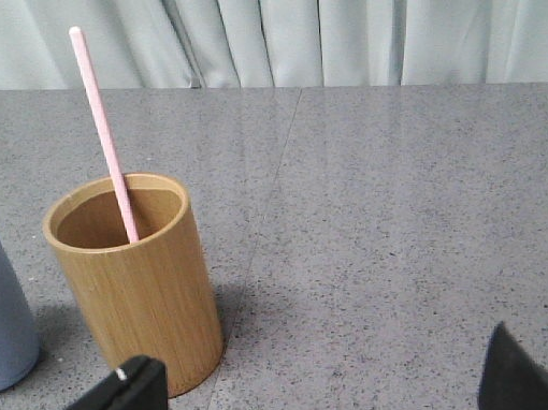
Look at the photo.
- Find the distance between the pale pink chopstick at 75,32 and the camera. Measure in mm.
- Approximately 308 millimeters.
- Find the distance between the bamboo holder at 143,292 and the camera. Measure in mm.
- Approximately 301 millimeters.
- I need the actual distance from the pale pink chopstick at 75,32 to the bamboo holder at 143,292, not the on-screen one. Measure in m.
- Approximately 0.155 meters.
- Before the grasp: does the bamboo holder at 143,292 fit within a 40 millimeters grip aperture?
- Nope.
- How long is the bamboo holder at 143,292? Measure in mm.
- Approximately 148 millimeters.
